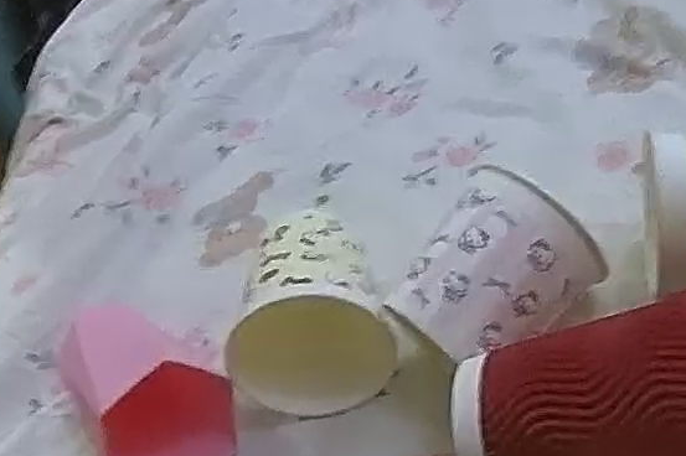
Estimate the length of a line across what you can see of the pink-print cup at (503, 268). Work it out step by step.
Actual size ≈ 7.2 cm
Edge pixels: (440, 351), (556, 201)
Size in pixels = √((556 - 440)² + (351 - 201)²) = 190 px
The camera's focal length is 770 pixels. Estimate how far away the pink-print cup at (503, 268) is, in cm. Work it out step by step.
Depth = focal length × actual size / size in pixels = 770 × 7.2 / 190 = 29.2 cm
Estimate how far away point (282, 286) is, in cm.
29.4
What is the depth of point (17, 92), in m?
0.59
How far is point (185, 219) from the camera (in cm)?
43.6
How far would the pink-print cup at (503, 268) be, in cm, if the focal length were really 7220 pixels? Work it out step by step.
Depth = focal length × actual size / size in pixels = 7220 × 7.2 / 190 = 273.6 cm
